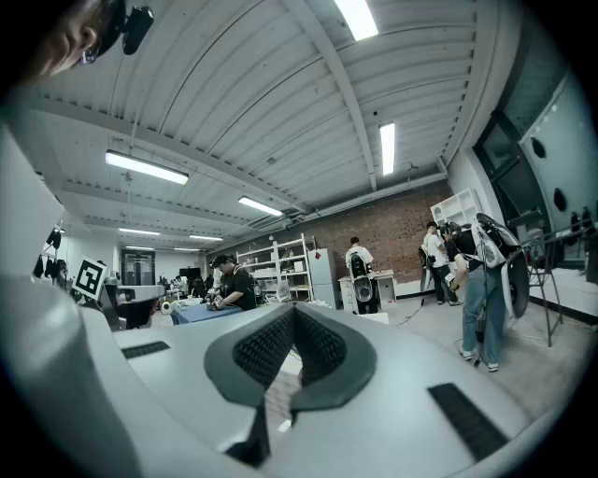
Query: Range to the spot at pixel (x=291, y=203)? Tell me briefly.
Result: The camera is 348 centimeters from the spot at pixel (x=291, y=203).
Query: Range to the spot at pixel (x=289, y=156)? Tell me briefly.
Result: The camera is 215 centimeters from the spot at pixel (x=289, y=156).
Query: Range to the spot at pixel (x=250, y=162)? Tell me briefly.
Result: The camera is 215 centimeters from the spot at pixel (x=250, y=162).
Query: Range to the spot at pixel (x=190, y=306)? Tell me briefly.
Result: The camera is 157 centimeters from the spot at pixel (x=190, y=306).
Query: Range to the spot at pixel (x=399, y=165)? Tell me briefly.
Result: The camera is 251 centimeters from the spot at pixel (x=399, y=165).
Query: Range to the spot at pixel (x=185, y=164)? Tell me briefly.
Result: The camera is 180 centimeters from the spot at pixel (x=185, y=164).
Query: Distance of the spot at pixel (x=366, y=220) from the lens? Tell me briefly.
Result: Maybe 346 centimeters.
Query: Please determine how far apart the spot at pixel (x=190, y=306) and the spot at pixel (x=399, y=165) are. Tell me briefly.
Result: Around 464 centimeters, point to point.
